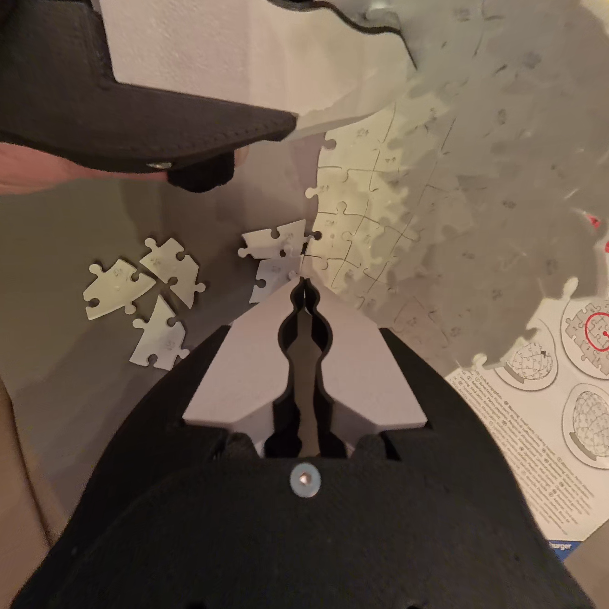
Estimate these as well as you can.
Question: closer one? pixel x=189, y=158 / pixel x=228, y=334
A) pixel x=228, y=334 B) pixel x=189, y=158
Answer: B

Question: What depth does the camera see pixel x=282, y=111 at?
A) 37 mm B) 66 mm C) 21 mm D) 118 mm
Answer: B

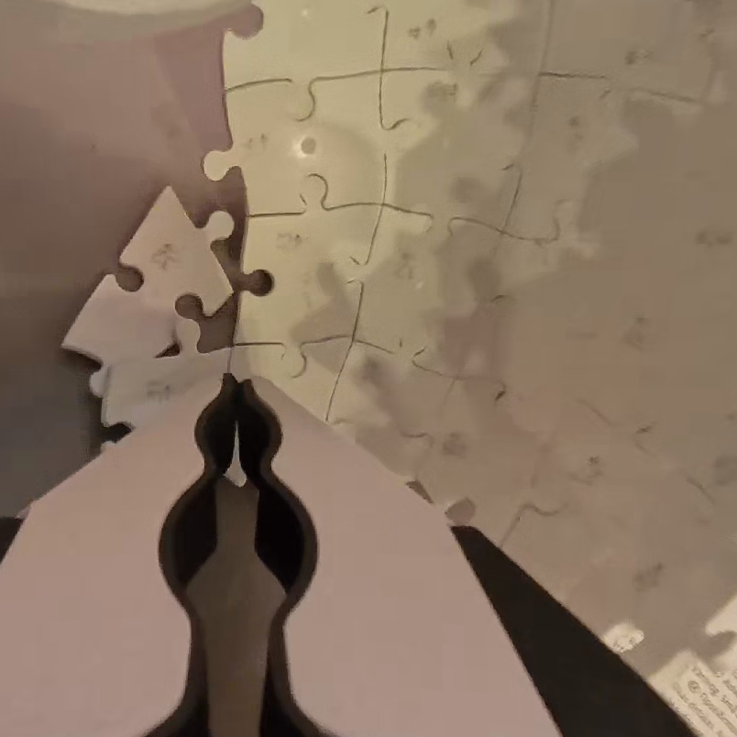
Question: closer one? pixel x=118, y=267 / pixel x=546, y=312
A) pixel x=118, y=267 B) pixel x=546, y=312
Answer: B

Question: What depth does the camera see pixel x=491, y=405 at?
A) 299 mm B) 140 mm
Answer: B

